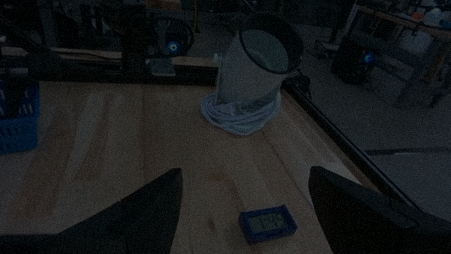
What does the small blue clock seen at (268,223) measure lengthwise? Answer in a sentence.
Taking its longest dimension, the small blue clock seen at (268,223) measures about 6.3 cm.

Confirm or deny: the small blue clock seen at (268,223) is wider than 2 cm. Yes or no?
Yes.

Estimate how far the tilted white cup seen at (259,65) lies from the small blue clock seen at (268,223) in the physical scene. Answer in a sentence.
The Euclidean distance from the small blue clock seen at (268,223) to the tilted white cup seen at (259,65) measures 21.3 cm.

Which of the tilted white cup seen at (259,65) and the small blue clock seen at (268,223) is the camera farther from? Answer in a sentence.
Between the small blue clock seen at (268,223) and the tilted white cup seen at (259,65), the one that lies farther from the camera is the tilted white cup.

